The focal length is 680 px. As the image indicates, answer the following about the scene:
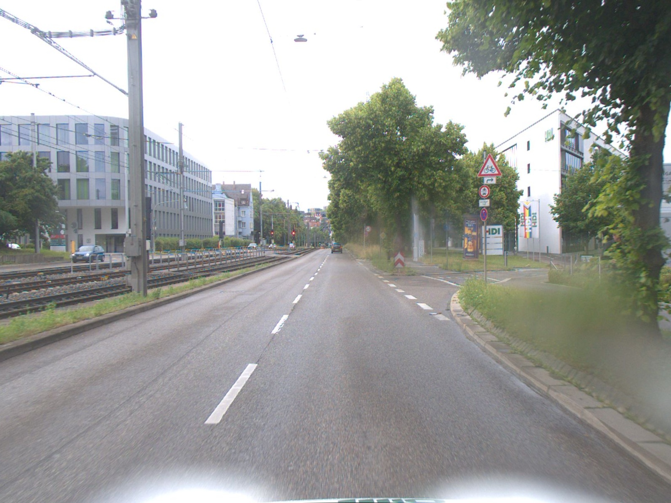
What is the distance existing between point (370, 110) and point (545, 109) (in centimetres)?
2773

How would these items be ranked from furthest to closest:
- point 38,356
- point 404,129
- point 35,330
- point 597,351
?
point 404,129 → point 35,330 → point 38,356 → point 597,351

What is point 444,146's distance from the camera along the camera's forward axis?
37075mm

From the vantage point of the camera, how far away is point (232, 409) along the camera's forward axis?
656 cm

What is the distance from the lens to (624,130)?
320 inches

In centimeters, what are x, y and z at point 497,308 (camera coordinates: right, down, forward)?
(315, 105, 1310)

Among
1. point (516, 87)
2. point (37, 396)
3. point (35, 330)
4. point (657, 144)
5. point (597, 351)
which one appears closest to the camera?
point (37, 396)

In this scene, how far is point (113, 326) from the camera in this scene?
12881 millimetres

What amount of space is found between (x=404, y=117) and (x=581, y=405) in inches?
1275

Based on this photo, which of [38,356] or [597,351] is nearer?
[597,351]

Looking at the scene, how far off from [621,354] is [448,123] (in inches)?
1189

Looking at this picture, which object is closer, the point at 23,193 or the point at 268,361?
the point at 268,361

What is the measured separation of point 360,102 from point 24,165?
1234 inches

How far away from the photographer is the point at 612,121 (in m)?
8.30

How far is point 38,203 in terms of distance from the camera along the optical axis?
5380cm

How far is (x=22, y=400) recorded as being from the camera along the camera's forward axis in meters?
6.97

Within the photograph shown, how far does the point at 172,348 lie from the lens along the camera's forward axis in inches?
405

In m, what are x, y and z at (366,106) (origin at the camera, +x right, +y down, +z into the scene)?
(1.69, -7.53, 36.70)

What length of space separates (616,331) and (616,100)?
10.5 feet

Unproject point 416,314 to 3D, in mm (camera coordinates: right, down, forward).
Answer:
(1813, 1340, 15122)

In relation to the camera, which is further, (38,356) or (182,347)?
(182,347)

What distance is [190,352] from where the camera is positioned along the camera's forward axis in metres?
9.89

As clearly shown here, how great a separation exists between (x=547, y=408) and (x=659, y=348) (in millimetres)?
2664
